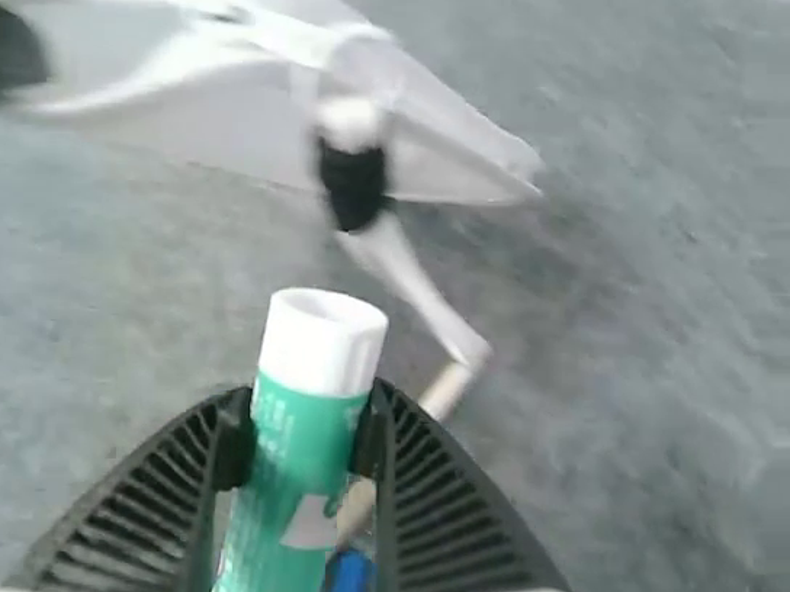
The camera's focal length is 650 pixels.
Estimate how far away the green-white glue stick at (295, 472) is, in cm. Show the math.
Real span ≈ 1.8 cm
Opposite edges: (252, 464), (346, 482)
Span in pixels = sqrt((346 - 252)^2 + (482 - 464)^2) = 96 px
Distance = focal length * real span / span in pixels = 650 * 1.8 / 96 = 12.2 cm
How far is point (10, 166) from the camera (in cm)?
41.1
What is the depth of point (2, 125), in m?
0.431
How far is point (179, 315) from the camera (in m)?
0.334
